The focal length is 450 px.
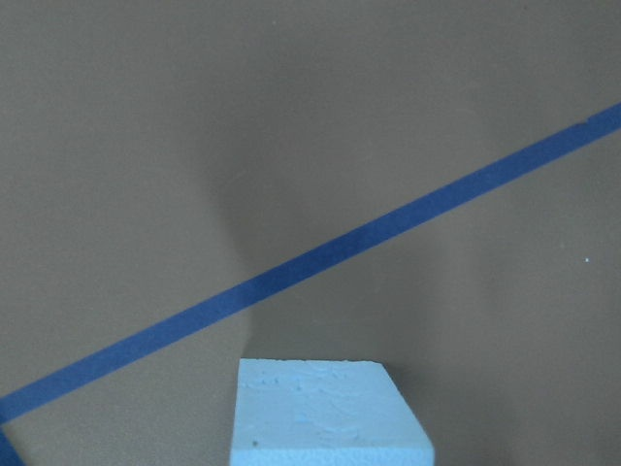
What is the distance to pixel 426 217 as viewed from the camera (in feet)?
0.59

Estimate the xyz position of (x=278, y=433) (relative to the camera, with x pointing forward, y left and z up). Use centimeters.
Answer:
(13.1, 0.9, -5.8)

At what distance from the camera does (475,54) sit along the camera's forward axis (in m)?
0.17

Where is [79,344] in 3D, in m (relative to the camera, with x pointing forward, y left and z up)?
(0.173, 0.089, -0.042)

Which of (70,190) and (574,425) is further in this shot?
(574,425)

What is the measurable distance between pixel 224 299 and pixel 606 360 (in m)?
0.17

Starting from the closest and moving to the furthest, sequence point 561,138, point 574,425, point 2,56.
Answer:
point 2,56 < point 561,138 < point 574,425

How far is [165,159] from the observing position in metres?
0.17

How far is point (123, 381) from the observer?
177 mm

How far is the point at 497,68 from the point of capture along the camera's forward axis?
172 mm

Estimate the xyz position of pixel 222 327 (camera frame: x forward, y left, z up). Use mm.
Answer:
(177, 35, -37)

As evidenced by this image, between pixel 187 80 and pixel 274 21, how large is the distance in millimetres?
37

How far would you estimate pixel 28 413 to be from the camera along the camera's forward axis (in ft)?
0.57

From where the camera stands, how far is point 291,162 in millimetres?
170

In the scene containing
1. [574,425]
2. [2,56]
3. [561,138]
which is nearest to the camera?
[2,56]

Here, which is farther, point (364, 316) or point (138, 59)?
point (364, 316)

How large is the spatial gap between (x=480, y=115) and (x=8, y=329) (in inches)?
7.79

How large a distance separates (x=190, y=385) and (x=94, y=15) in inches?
5.55

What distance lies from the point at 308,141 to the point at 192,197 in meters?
0.05

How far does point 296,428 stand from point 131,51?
0.451 feet

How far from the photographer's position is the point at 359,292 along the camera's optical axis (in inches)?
7.13

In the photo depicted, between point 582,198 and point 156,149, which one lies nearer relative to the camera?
point 156,149

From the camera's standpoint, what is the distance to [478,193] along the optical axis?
0.18 meters
